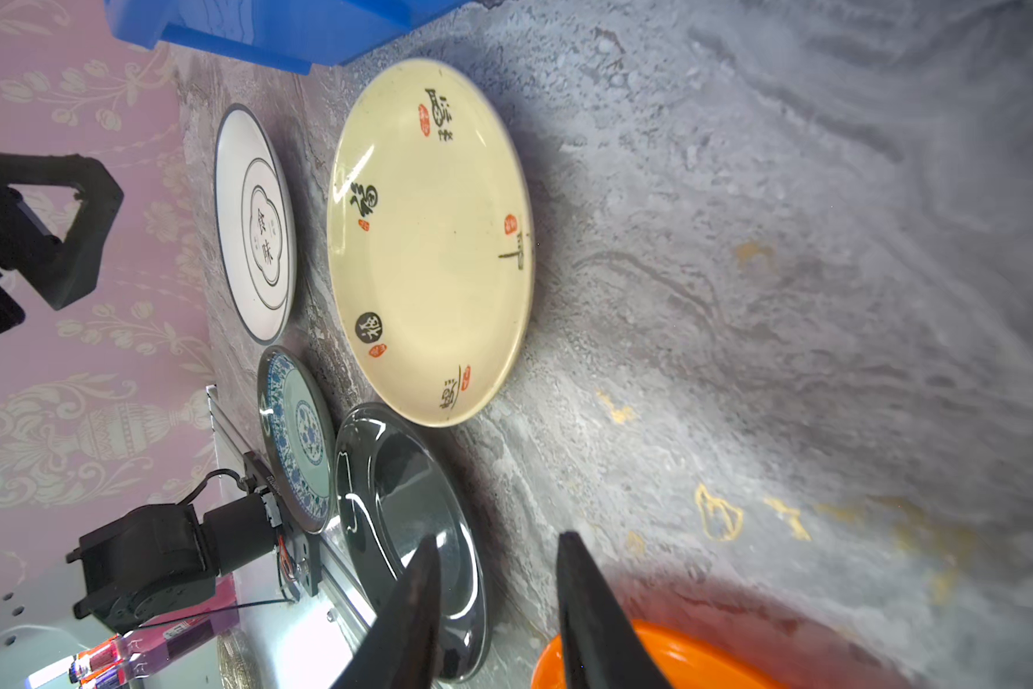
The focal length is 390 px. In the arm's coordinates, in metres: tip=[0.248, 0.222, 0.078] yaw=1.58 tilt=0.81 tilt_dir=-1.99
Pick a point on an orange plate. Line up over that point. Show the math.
Orange plate: pixel (693, 663)
Going straight down, the gripper lands at: (618, 457)
Offset right in the picture ≈ 0.034 m
Offset up in the picture ≈ -0.045 m
Picture right, in the arm's axes = (cos(yaw), sin(yaw)) = (cos(1.58), sin(1.58)) = (-0.009, 1.000)
Picture up, in the arm's axes = (-sin(yaw), cos(yaw)) = (-1.000, -0.009)
Move = offset right × picture right + offset up × picture up = 0.034 × (-0.009, 1.000) + (-0.045) × (-1.000, -0.009) = (0.045, 0.034) m
Target = tip + move = (0.248, 0.222) + (0.045, 0.034) = (0.293, 0.256) m
Length of the move = √(0.045² + 0.034²) = 0.056 m
Already lined up (within 0.02 m)? 0.056 ≥ 0.02, so no
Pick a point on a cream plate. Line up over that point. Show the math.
Cream plate: pixel (430, 218)
Going straight down, the gripper lands at: (618, 457)
Offset right in the picture ≈ -0.099 m
Offset up in the picture ≈ 0.085 m
Picture right, in the arm's axes = (cos(yaw), sin(yaw)) = (cos(1.58), sin(1.58)) = (-0.009, 1.000)
Picture up, in the arm's axes = (-sin(yaw), cos(yaw)) = (-1.000, -0.009)
Move = offset right × picture right + offset up × picture up = -0.099 × (-0.009, 1.000) + 0.085 × (-1.000, -0.009) = (-0.084, -0.100) m
Target = tip + move = (0.248, 0.222) + (-0.084, -0.100) = (0.164, 0.122) m
Length of the move = √((-0.084)² + (-0.100)²) = 0.131 m
Already lined up (within 0.02 m)? 0.131 ≥ 0.02, so no
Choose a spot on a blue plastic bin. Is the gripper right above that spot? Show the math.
Blue plastic bin: pixel (279, 29)
Going straight down, the gripper lands at: (618, 457)
Offset right in the picture ≈ -0.146 m
Offset up in the picture ≈ 0.162 m
Picture right, in the arm's axes = (cos(yaw), sin(yaw)) = (cos(1.58), sin(1.58)) = (-0.009, 1.000)
Picture up, in the arm's axes = (-sin(yaw), cos(yaw)) = (-1.000, -0.009)
Move = offset right × picture right + offset up × picture up = -0.146 × (-0.009, 1.000) + 0.162 × (-1.000, -0.009) = (-0.161, -0.147) m
Target = tip + move = (0.248, 0.222) + (-0.161, -0.147) = (0.087, 0.075) m
Length of the move = √((-0.161)² + (-0.147)²) = 0.218 m
Lined up (within 0.02 m)? 0.218 ≥ 0.02, so no
